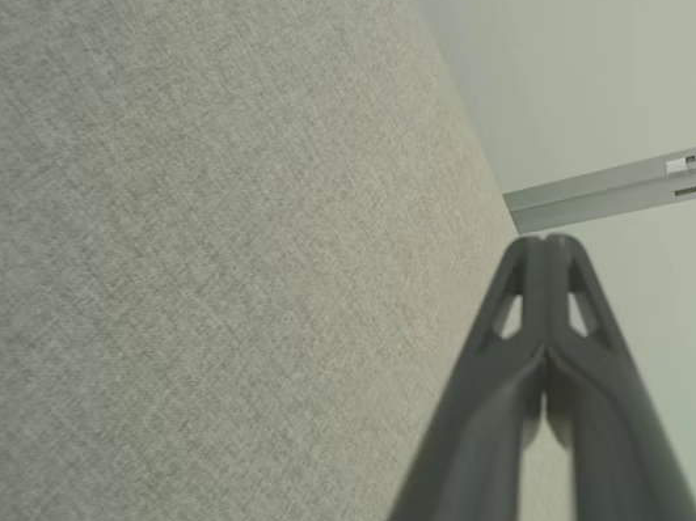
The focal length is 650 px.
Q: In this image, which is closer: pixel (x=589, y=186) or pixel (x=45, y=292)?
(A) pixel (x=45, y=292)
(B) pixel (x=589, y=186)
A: A
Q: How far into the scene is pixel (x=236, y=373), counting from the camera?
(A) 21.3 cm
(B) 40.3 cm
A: A
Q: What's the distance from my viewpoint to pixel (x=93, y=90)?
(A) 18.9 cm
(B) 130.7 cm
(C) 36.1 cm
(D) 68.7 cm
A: A
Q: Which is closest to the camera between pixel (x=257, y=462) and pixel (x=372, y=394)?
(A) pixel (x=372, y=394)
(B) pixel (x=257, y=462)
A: B
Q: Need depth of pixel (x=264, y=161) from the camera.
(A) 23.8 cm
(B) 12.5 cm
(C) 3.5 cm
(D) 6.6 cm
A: A
